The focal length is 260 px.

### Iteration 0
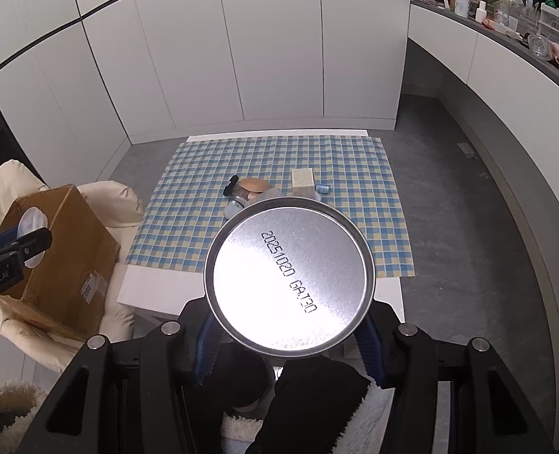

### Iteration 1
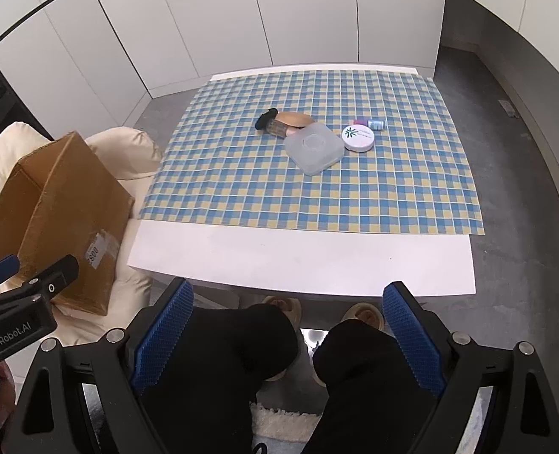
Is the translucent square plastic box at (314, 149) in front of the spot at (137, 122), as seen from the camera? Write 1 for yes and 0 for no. 1
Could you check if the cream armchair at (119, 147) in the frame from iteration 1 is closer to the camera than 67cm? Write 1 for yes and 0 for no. 1
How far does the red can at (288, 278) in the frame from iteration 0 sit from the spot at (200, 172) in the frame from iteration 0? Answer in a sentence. As the crow flies, the spot at (200, 172) in the frame from iteration 0 to the red can at (288, 278) in the frame from iteration 0 is 61.5cm.
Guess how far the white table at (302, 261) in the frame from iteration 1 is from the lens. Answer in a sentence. The camera sees the white table at (302, 261) in the frame from iteration 1 at a depth of 34.5cm.
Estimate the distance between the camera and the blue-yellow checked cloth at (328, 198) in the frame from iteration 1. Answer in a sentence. The z-distance from the camera to the blue-yellow checked cloth at (328, 198) in the frame from iteration 1 is 38.1cm.
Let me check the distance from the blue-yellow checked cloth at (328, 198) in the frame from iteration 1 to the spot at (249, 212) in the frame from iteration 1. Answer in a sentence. The blue-yellow checked cloth at (328, 198) in the frame from iteration 1 and the spot at (249, 212) in the frame from iteration 1 sit about 12.0cm from each other.
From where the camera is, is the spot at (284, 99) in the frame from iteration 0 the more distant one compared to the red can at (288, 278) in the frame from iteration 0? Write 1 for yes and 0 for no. 1
